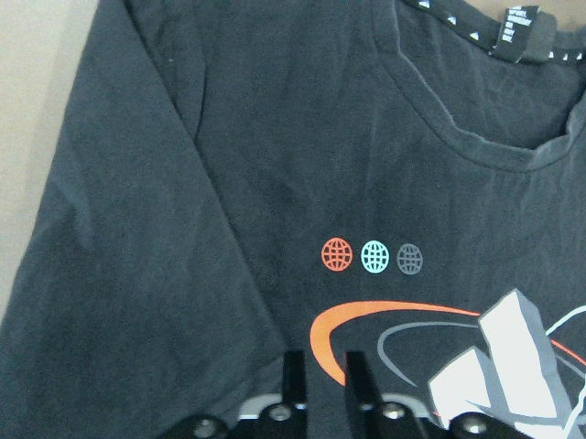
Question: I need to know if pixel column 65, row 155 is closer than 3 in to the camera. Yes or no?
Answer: no

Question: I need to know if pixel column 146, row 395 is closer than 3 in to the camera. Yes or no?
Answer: no

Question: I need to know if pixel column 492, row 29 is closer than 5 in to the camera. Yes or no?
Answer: no

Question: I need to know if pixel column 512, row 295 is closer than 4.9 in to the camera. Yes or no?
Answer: no

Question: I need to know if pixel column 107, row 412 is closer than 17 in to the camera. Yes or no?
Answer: yes

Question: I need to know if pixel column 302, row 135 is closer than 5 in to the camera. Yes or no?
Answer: no

